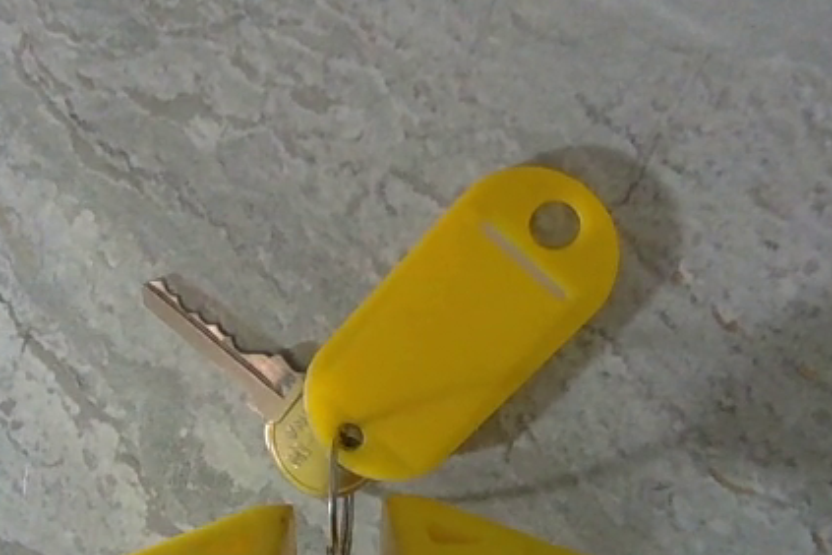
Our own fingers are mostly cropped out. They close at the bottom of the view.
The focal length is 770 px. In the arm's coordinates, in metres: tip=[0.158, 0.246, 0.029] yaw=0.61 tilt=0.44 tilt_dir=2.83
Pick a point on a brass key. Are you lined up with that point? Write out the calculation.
Brass key: pixel (264, 372)
Spot straight below the gripper: (363, 497)
Offset right in the picture ≈ -0.015 m
Offset up in the picture ≈ 0.015 m
Picture right, in the arm's axes = (cos(yaw), sin(yaw)) = (cos(0.61), sin(0.61)) = (0.820, 0.573)
Picture up, in the arm's axes = (-sin(yaw), cos(yaw)) = (-0.573, 0.820)
Move = offset right × picture right + offset up × picture up = -0.015 × (0.820, 0.573) + 0.015 × (-0.573, 0.820) = (-0.021, 0.004) m
Target = tip + move = (0.158, 0.246) + (-0.021, 0.004) = (0.137, 0.250) m
Length of the move = √((-0.021)² + 0.004²) = 0.021 m
Lined up (within 0.02 m)? 0.021 ≥ 0.02, so no
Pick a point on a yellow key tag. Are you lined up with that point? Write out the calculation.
Yellow key tag: pixel (514, 270)
Spot straight below the gripper: (363, 497)
Offset right in the picture ≈ 0.020 m
Offset up in the picture ≈ 0.031 m
Picture right, in the arm's axes = (cos(yaw), sin(yaw)) = (cos(0.61), sin(0.61)) = (0.820, 0.573)
Picture up, in the arm's axes = (-sin(yaw), cos(yaw)) = (-0.573, 0.820)
Move = offset right × picture right + offset up × picture up = 0.020 × (0.820, 0.573) + 0.031 × (-0.573, 0.820) = (-0.001, 0.037) m
Target = tip + move = (0.158, 0.246) + (-0.001, 0.037) = (0.157, 0.283) m
Length of the move = √((-0.001)² + 0.037²) = 0.037 m
Lined up (within 0.02 m)? 0.037 ≥ 0.02, so no
